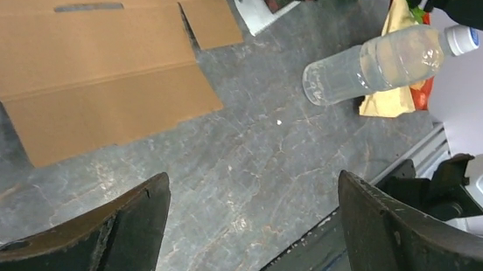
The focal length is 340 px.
> With the camera's rightward direction counted as positive, is the sideways correction the gripper needs to line up with the lid positive or negative?
a. positive b. negative
a
> After flipping this image so top swaps with bottom, is the lid on the left or right?
a. right b. left
a
